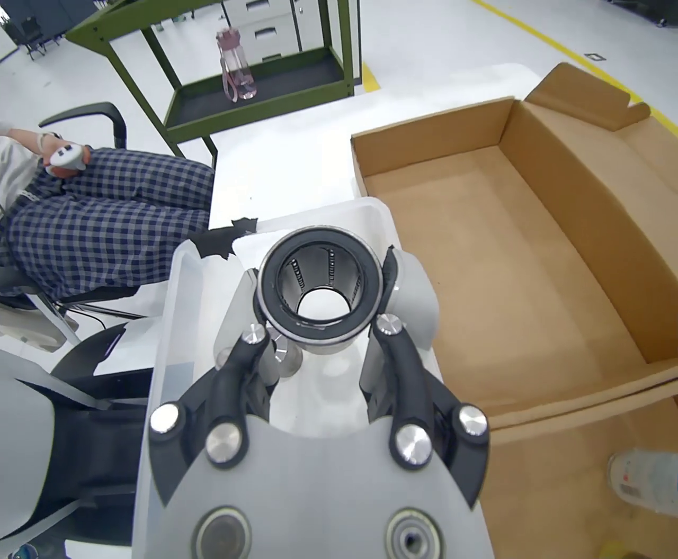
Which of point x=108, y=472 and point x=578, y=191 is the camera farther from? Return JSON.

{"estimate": "point x=108, y=472"}

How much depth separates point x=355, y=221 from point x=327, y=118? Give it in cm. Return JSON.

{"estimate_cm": 22.2}

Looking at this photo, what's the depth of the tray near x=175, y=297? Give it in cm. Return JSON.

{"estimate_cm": 21.1}

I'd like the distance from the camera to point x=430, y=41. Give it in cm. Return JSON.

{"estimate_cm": 188.8}

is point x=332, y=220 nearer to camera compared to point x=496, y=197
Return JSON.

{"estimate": true}

